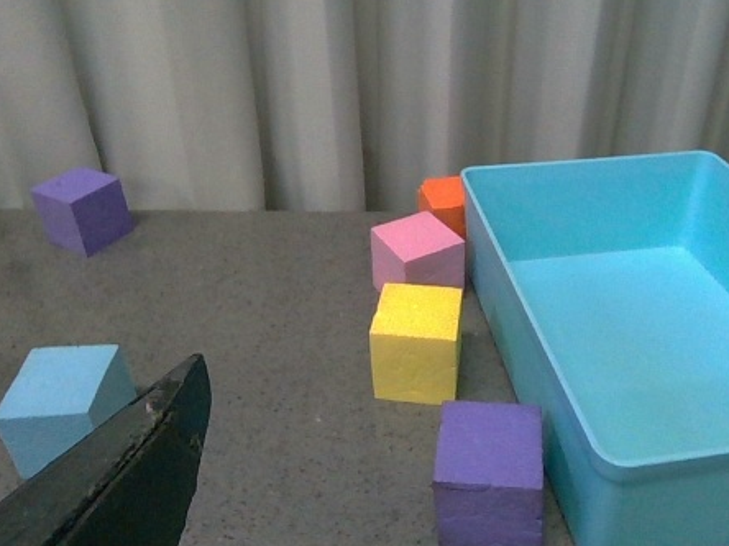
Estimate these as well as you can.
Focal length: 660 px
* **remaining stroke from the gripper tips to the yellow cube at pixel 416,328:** 0.260 metres
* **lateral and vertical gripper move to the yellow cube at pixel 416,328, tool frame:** left by 0.006 metres, down by 0.202 metres
